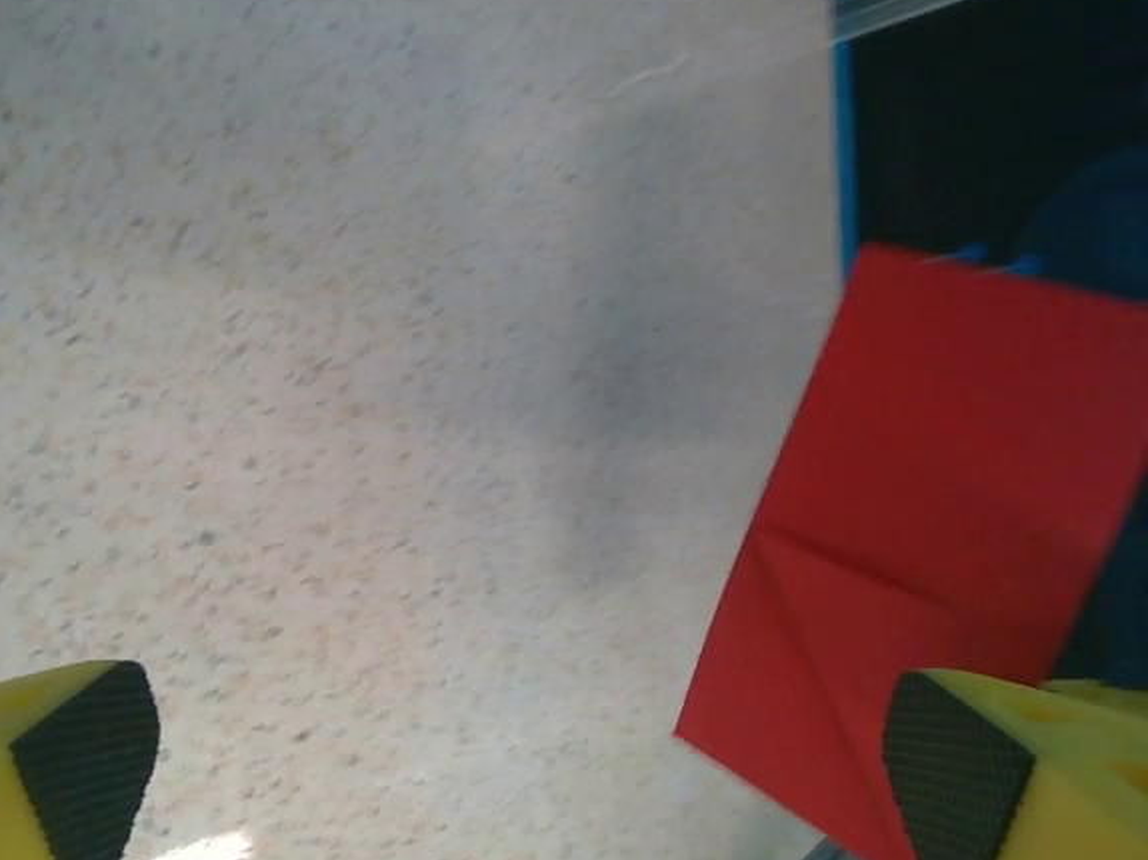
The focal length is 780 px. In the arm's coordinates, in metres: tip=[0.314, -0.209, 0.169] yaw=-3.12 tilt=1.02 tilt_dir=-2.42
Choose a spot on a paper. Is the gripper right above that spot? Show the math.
Paper: pixel (949, 519)
Going straight down, the gripper lands at: (31, 594)
Offset right in the picture ≈ 0.190 m
Offset up in the picture ≈ 0.020 m
Picture right, in the arm's axes = (cos(yaw), sin(yaw)) = (cos(-3.12), sin(-3.12)) = (-1.000, -0.022)
Picture up, in the arm's axes = (-sin(yaw), cos(yaw)) = (0.022, -1.000)
Move = offset right × picture right + offset up × picture up = 0.190 × (-1.000, -0.022) + 0.020 × (0.022, -1.000) = (-0.190, -0.024) m
Goal = tip + move = (0.314, -0.209) + (-0.190, -0.024) = (0.124, -0.233) m
Distance to move = √((-0.190)² + (-0.024)²) = 0.192 m
Lined up (within 0.02 m)? 0.192 ≥ 0.02, so no
